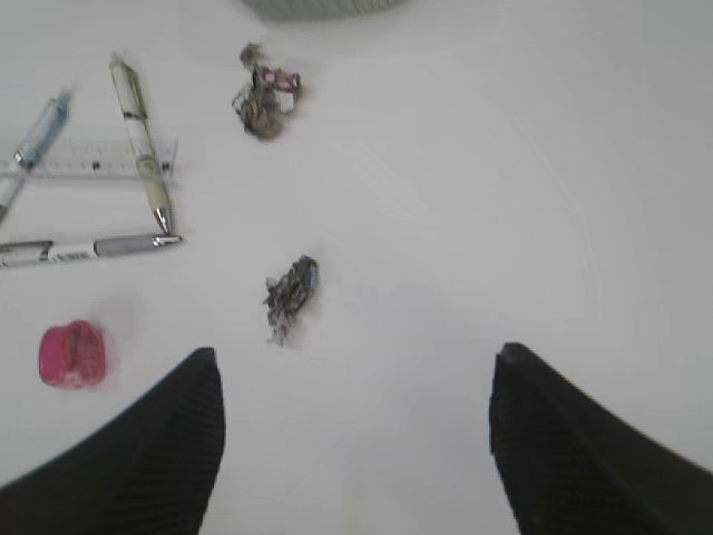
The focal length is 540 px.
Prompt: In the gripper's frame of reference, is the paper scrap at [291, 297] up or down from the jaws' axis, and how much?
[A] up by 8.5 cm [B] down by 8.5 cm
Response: [B] down by 8.5 cm

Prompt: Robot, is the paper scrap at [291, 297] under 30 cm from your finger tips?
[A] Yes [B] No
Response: [A] Yes

